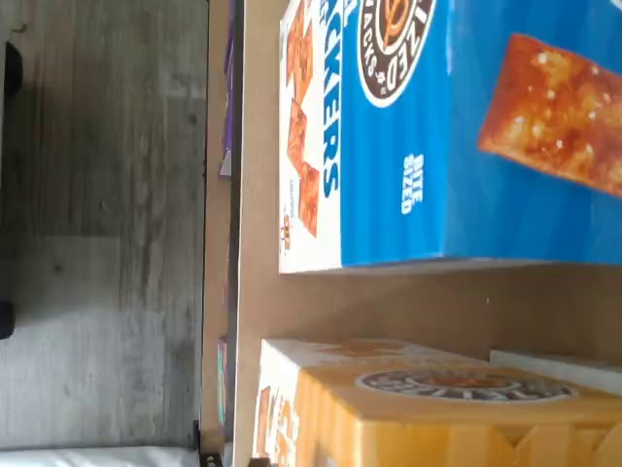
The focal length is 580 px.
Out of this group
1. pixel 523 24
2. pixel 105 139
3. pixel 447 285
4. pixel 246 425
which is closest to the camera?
pixel 523 24

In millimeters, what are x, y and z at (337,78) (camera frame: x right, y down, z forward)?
(6, -57, 201)

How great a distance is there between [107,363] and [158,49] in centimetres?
54.8

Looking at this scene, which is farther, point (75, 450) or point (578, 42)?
point (75, 450)

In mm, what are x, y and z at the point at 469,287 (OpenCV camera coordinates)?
(88, 25, 344)

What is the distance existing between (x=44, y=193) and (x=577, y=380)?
92.3cm

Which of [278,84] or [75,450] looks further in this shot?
[75,450]

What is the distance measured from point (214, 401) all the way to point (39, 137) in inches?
20.60

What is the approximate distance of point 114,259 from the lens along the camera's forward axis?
0.992 m

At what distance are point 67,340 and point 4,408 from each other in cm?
13.8

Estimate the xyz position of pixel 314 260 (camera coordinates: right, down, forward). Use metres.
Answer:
(-0.002, 0.006, 0.232)

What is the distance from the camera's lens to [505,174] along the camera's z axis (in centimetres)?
11.5

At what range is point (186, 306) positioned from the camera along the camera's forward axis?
101.1cm

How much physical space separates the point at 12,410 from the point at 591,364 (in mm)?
920

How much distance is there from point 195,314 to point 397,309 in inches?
28.84

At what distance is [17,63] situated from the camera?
34.76 inches

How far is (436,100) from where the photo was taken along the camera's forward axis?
4.88 inches

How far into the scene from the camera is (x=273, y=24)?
0.333 meters

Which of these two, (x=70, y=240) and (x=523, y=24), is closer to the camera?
(x=523, y=24)

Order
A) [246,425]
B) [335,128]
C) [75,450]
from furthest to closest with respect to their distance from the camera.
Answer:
[75,450]
[246,425]
[335,128]

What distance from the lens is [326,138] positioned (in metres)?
0.215

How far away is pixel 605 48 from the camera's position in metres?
0.119

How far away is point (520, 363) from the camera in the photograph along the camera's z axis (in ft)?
1.018
